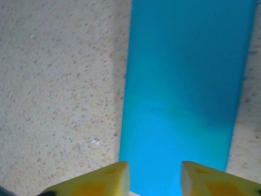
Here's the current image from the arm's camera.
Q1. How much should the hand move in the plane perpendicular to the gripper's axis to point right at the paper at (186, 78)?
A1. Move the gripper 0.026 metres right and 0.018 metres up.

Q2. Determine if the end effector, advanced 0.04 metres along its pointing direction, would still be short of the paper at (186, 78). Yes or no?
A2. Yes.

